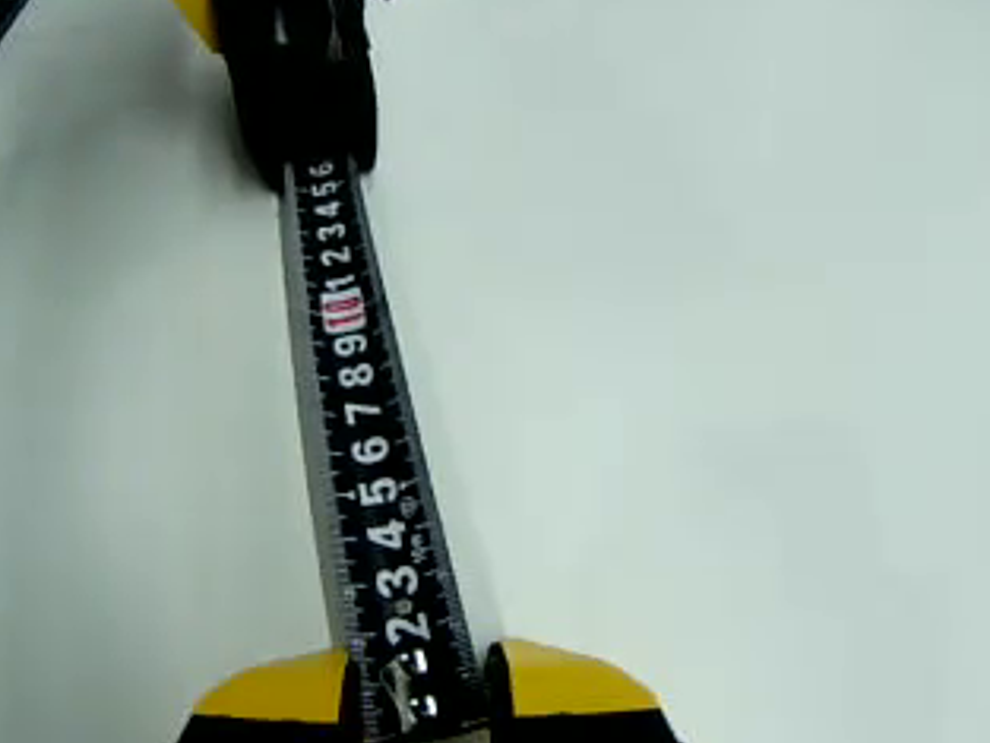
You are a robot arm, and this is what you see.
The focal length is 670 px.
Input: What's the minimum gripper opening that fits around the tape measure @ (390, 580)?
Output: 2.5 cm.
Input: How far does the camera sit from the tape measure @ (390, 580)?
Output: 12.4 cm.
